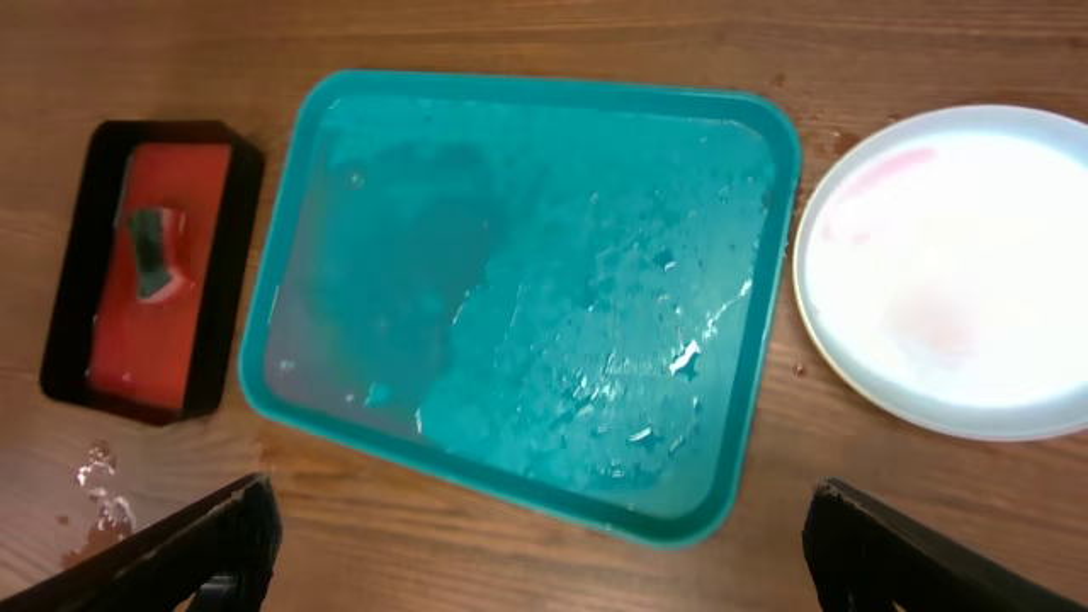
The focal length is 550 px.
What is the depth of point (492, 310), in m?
0.418
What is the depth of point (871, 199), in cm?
33.8
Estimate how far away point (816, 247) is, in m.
0.339
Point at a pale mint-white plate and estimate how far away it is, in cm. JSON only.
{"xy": [952, 264], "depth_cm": 32.6}
